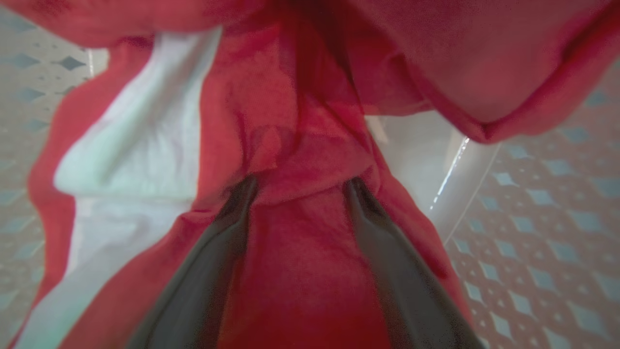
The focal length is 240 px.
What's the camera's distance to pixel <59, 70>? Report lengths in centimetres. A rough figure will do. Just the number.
10
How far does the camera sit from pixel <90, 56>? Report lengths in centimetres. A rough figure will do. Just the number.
11
